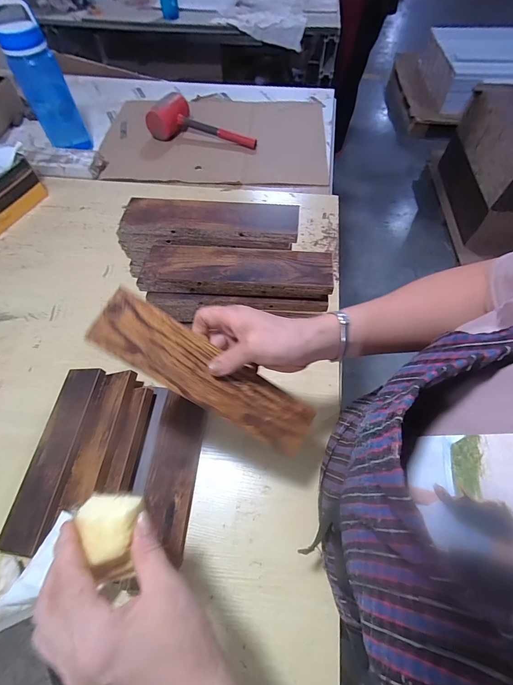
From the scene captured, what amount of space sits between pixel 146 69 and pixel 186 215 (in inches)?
84.62

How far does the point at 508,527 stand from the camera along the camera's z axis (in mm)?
168

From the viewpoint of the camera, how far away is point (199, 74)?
198.0 cm

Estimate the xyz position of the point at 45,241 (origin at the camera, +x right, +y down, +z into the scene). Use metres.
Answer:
(-0.468, -0.224, 0.690)

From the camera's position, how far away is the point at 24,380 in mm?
516

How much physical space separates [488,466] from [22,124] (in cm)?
141.6

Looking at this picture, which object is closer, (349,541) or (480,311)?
(349,541)

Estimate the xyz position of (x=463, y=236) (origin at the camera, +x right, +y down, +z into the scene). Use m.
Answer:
(1.135, -0.581, 1.711)

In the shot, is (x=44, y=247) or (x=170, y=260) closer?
(x=170, y=260)

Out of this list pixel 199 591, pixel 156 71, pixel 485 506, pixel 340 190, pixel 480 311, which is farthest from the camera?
pixel 340 190

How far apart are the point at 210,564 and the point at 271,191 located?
2.472 ft

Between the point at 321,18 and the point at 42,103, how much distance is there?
1.418 m

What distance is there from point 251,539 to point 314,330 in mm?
288

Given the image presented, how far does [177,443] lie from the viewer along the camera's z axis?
0.434 metres

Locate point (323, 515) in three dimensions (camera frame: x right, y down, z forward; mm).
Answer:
(74, 193, 347)

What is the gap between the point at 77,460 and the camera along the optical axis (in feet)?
1.411

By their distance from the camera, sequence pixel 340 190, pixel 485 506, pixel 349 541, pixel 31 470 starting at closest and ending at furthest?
pixel 485 506 → pixel 349 541 → pixel 31 470 → pixel 340 190

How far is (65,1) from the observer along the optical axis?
1.573 metres

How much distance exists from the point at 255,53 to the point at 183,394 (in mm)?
2386

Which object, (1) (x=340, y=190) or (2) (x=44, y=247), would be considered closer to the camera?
(2) (x=44, y=247)

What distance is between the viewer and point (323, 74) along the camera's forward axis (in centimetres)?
161.0

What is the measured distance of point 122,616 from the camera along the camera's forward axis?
0.192m

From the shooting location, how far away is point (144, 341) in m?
0.300
